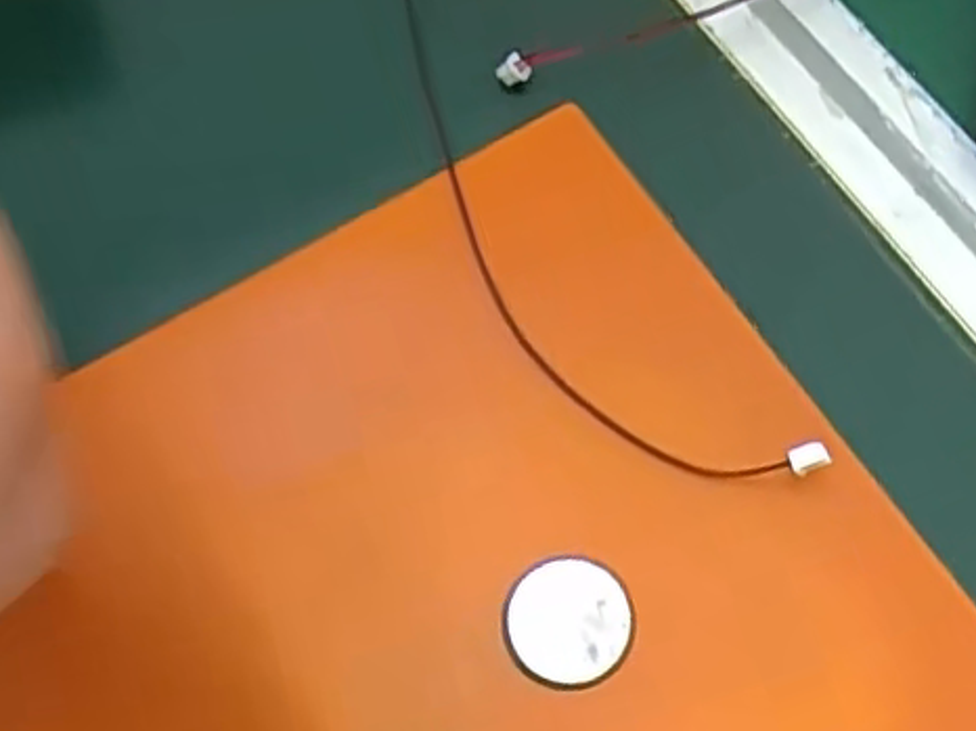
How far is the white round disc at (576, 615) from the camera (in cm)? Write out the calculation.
Opposite edges: (568, 556), (568, 691)
Physical size ≈ 3.1 cm
Size in pixels = 691 - 556 = 135 px
Focal length ≈ 1220 px
Depth = focal length · physical size / size in pixels = 1220 · 3.1 / 135 = 28.0 cm
